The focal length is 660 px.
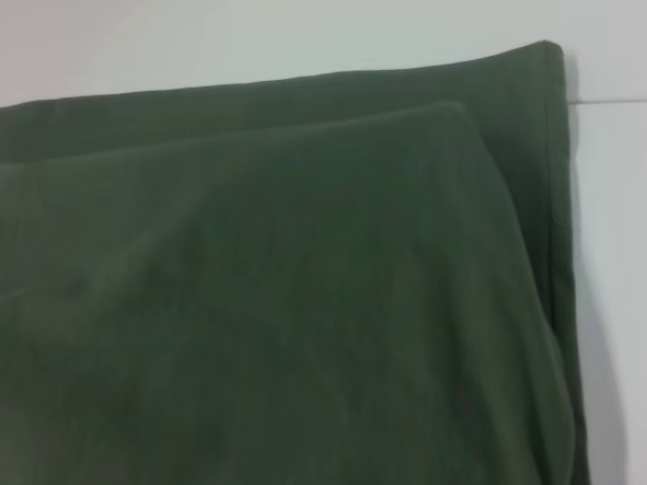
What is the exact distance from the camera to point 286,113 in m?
0.333

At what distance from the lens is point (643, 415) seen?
20.7cm

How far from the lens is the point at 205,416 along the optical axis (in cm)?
24.1

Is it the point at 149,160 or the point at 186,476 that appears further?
the point at 149,160

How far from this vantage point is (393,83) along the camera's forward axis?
325 mm

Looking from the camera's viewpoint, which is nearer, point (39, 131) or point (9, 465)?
point (9, 465)

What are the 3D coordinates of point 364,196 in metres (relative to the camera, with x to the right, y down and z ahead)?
(0.017, -0.019, 0.278)

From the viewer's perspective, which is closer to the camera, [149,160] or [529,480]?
[529,480]

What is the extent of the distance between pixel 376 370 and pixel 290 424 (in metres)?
0.035

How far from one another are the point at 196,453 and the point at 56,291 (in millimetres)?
109

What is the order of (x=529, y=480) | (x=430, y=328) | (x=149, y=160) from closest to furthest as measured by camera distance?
(x=529, y=480) → (x=430, y=328) → (x=149, y=160)

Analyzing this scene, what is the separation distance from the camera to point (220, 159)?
1.041ft

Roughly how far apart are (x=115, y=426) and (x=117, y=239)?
0.094 m

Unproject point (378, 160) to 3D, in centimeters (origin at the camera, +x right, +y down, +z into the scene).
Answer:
(2.3, -3.5, 28.4)

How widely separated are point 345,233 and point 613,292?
10.3 cm

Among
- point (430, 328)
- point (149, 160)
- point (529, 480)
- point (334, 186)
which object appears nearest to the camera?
point (529, 480)

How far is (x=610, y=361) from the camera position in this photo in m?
0.220

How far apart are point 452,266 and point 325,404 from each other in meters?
0.069

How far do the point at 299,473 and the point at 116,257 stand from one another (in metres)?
0.137

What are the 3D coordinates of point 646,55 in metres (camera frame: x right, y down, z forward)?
(0.143, -0.083, 0.296)

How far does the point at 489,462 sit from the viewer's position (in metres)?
0.208

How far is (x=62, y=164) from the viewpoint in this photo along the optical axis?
0.353 metres

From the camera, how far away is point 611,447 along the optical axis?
204 millimetres
